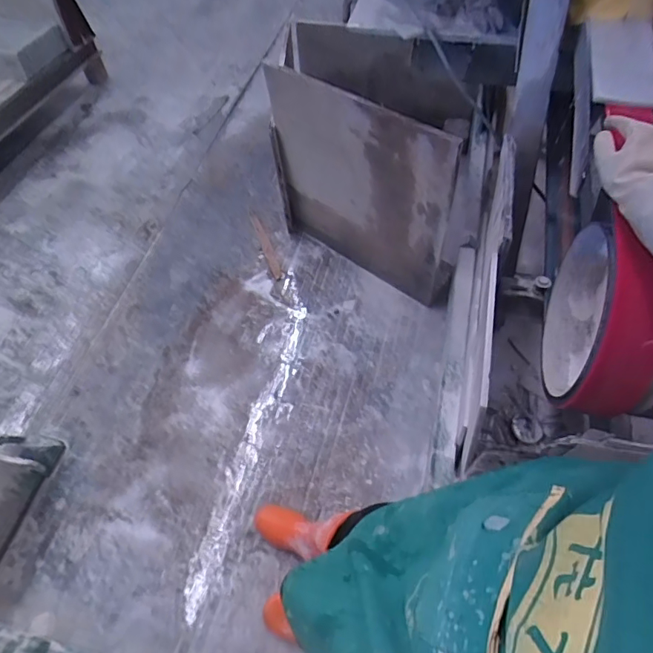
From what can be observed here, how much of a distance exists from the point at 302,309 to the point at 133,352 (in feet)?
1.69

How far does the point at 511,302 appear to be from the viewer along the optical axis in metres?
0.94

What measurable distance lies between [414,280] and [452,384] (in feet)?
1.31

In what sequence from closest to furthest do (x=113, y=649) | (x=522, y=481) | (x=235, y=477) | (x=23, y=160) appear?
(x=522, y=481), (x=113, y=649), (x=235, y=477), (x=23, y=160)

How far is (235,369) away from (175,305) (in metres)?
0.31

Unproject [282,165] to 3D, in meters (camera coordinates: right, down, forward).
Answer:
(-0.126, -0.460, 1.372)

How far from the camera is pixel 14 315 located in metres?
1.48

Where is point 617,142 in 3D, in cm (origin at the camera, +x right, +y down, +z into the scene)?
(38.5, -24.4, 63.5)

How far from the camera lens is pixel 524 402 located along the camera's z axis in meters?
1.28

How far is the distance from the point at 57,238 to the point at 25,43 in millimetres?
655

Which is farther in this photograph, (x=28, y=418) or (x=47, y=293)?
(x=47, y=293)

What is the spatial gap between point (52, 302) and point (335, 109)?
108.6 centimetres

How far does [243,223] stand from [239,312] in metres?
0.36

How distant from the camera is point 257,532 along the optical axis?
1.14 meters

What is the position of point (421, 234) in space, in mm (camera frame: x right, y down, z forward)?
(244, -238, 1235)

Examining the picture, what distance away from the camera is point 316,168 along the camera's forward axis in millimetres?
1288

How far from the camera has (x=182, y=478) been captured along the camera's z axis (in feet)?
3.98

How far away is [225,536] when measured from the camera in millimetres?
1132

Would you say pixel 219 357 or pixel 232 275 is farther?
pixel 232 275

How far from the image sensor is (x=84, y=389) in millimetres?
1360

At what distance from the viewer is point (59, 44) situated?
1725mm

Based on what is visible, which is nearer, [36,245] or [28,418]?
[28,418]

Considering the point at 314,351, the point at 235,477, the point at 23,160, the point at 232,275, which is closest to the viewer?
the point at 235,477
